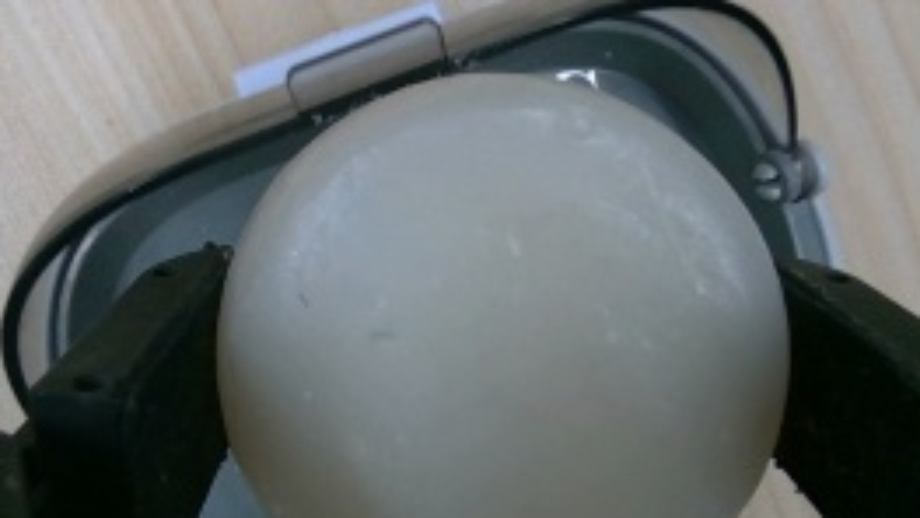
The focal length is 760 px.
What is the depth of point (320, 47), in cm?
15.3
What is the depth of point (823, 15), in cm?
16.9
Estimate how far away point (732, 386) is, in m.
0.08
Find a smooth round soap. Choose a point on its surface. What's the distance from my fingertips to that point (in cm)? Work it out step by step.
Where the fingertips would meet: pixel (482, 295), depth ≈ 11.2 cm
Smooth round soap: pixel (501, 334), depth ≈ 7.6 cm
Forward = object depth - fingertip depth = 7.6 - 11.2 = -3.6 cm
Right of the fingertips ≈ -0.1 cm
Down from the fingertips ≈ 0.2 cm
Straight-line distance = sqrt(forward^2 + right^2 + down^2) = sqrt((-3.6)^2 + (-0.1)^2 + 0.2^2) = 3.6 cm
